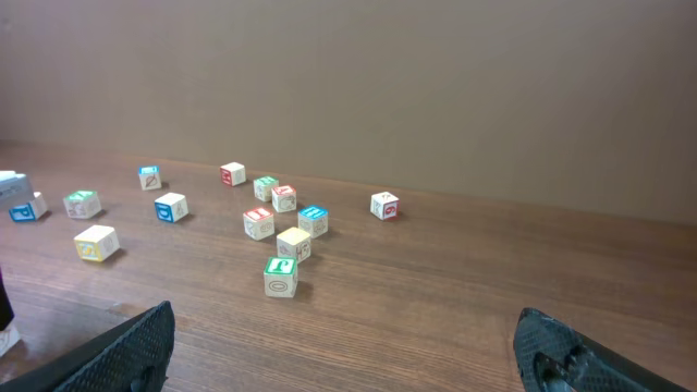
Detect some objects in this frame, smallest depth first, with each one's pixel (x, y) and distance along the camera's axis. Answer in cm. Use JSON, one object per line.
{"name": "alphabet block", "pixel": [280, 273], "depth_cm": 35.6}
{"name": "alphabet block", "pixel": [97, 243], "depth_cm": 40.1}
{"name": "alphabet block", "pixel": [295, 242], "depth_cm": 40.9}
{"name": "alphabet block", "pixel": [258, 222], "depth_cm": 45.7}
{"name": "alphabet block", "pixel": [314, 219], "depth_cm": 46.1}
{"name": "alphabet block", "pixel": [170, 207], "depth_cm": 48.7}
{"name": "alphabet block", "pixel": [33, 210], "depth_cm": 48.8}
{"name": "alphabet block", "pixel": [82, 204], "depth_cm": 49.3}
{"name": "alphabet block", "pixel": [384, 206], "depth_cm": 51.6}
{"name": "alphabet block", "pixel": [283, 197], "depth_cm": 52.8}
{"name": "alphabet block", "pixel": [263, 186], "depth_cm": 55.5}
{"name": "alphabet block", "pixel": [149, 176], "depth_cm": 58.4}
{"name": "alphabet block", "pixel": [232, 173], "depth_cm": 60.4}

